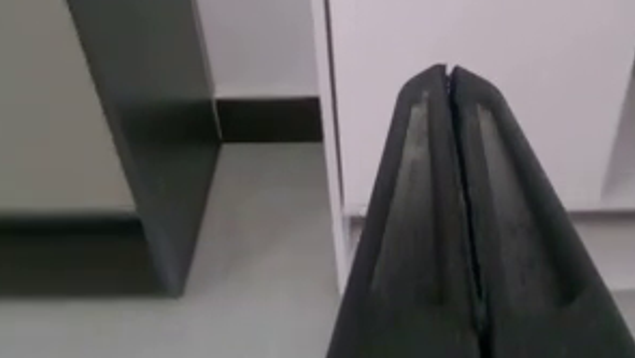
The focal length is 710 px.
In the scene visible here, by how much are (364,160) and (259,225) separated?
245mm

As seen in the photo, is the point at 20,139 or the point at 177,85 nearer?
the point at 20,139

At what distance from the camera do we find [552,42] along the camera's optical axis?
0.51 metres

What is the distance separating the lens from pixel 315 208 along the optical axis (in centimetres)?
81.5

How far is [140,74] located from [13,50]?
11.3 centimetres

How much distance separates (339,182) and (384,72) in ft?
0.40

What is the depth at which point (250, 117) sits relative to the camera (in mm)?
895

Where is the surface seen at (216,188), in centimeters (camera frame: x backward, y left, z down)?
(-85.2, 11.7, 0.9)

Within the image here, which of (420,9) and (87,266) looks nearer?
(420,9)

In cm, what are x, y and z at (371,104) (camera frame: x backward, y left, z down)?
(-56.0, -4.2, -5.9)

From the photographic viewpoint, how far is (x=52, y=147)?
1.999ft

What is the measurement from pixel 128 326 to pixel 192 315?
0.203 feet

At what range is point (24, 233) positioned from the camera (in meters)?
0.79

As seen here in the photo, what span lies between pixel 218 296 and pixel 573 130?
394 mm

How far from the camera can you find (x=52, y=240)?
774mm

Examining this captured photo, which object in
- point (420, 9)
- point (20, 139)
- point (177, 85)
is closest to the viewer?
point (420, 9)

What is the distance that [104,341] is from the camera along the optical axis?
730 mm

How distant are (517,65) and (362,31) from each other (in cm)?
12.1

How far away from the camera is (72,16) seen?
521 millimetres

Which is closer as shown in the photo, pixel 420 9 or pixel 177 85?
pixel 420 9

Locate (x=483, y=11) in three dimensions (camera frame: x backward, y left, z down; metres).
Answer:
(-0.497, -0.118, -0.120)

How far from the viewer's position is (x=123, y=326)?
0.74 metres

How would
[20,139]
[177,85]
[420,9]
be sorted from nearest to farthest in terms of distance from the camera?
[420,9] → [20,139] → [177,85]
